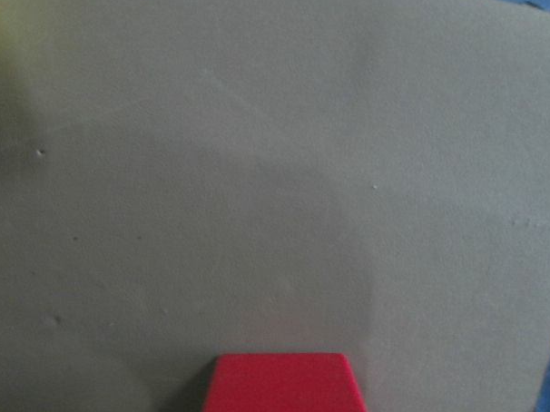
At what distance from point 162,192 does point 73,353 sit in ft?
0.24

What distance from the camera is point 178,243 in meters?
0.16

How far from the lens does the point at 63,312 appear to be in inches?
6.33

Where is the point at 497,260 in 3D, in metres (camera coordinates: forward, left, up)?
(0.159, -0.084, -0.021)

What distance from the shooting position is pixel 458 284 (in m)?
0.16

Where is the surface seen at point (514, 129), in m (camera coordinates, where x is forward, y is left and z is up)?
(0.156, -0.088, 0.028)

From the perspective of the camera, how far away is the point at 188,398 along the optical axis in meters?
0.16

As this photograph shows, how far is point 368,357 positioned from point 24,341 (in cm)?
13.3

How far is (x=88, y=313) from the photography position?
16.1 cm

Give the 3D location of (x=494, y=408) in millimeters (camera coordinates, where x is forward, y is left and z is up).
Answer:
(163, -85, -79)

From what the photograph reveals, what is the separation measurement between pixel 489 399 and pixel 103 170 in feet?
0.56

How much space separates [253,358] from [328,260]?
46 millimetres

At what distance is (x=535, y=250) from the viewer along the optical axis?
0.522 feet

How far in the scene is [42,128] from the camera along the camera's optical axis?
0.16 m

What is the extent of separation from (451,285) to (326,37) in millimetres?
103

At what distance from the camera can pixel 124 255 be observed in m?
0.16

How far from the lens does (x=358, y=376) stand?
16.2cm

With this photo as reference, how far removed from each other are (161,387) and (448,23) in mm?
174
